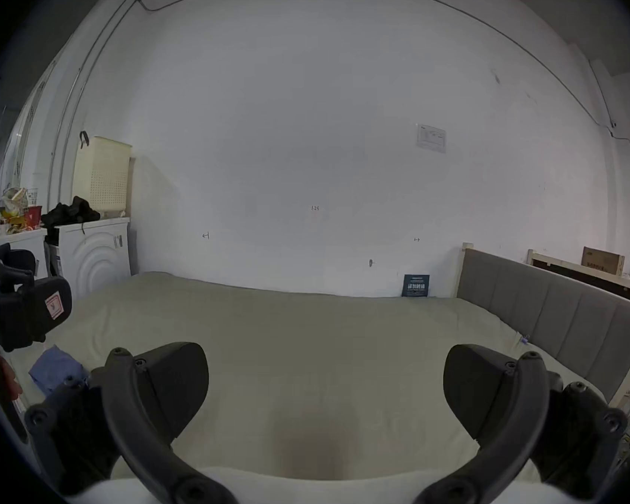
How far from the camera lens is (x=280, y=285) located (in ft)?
3.960

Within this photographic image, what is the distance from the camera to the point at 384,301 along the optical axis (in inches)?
42.66

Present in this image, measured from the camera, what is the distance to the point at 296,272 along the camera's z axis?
119.3cm

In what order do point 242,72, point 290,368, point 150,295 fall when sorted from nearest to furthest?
point 290,368
point 150,295
point 242,72

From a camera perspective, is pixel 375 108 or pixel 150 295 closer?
pixel 150 295

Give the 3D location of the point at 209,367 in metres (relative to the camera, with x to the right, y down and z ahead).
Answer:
(-0.293, 0.319, 0.487)

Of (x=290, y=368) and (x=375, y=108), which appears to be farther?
(x=375, y=108)

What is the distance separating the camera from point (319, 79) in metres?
0.993

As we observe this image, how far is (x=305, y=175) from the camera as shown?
110.3 centimetres

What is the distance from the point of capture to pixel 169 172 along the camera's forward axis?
111.1 centimetres

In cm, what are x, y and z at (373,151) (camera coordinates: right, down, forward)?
(32.4, -56.4, 106.7)

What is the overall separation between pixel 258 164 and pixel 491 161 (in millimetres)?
1551

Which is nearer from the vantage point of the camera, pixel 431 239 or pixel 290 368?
pixel 290 368

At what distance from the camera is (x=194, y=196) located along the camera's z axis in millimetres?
1135

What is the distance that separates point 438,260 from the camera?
1164mm

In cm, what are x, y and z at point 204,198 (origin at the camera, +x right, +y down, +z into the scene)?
(-66.5, -30.8, 113.7)

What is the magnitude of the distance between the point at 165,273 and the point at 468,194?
2.029m

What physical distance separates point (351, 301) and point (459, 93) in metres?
1.565

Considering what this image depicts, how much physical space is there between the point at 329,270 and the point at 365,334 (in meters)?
0.500

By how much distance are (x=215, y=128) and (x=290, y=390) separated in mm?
1358

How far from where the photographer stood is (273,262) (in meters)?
1.187

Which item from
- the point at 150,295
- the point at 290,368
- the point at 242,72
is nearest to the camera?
the point at 290,368

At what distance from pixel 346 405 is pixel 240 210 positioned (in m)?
1.063
